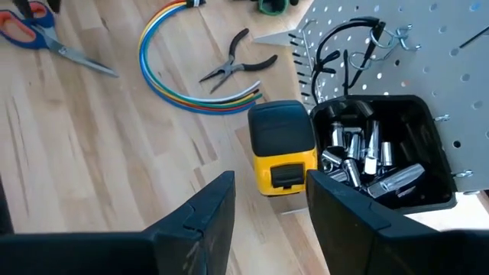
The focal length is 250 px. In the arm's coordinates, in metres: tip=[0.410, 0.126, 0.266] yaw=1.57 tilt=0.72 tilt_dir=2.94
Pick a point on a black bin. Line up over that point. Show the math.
Black bin: at (383, 160)
Spot straight below the gripper: (224, 212)
Error right in the image ≈ 0.137 m
Error up in the image ≈ 0.040 m
Image right, in the arm's axes = (cos(yaw), sin(yaw)) = (cos(1.57), sin(1.57)) = (0.001, 1.000)
Image up, in the arm's axes = (-sin(yaw), cos(yaw)) = (-1.000, 0.001)
Move = error right × image right + error up × image up = 0.137 × (0.001, 1.000) + 0.040 × (-1.000, 0.001) = (-0.040, 0.137) m
New position = tip + move = (0.410, 0.126) + (-0.040, 0.137) = (0.370, 0.263) m
Length of the move = √((-0.040)² + 0.137²) = 0.143 m
Lined up before moving (within 0.02 m)? 0.143 ≥ 0.02, so no
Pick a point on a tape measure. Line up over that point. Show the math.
Tape measure: at (284, 153)
Spot straight below the gripper: (224, 212)
Error right in the image ≈ 0.026 m
Error up in the image ≈ 0.030 m
Image right, in the arm's axes = (cos(yaw), sin(yaw)) = (cos(1.57), sin(1.57)) = (0.001, 1.000)
Image up, in the arm's axes = (-sin(yaw), cos(yaw)) = (-1.000, 0.001)
Move = error right × image right + error up × image up = 0.026 × (0.001, 1.000) + 0.030 × (-1.000, 0.001) = (-0.030, 0.026) m
New position = tip + move = (0.410, 0.126) + (-0.030, 0.026) = (0.380, 0.152) m
Length of the move = √((-0.030)² + 0.026²) = 0.040 m
Lined up before moving (within 0.02 m)? 0.040 ≥ 0.02, so no
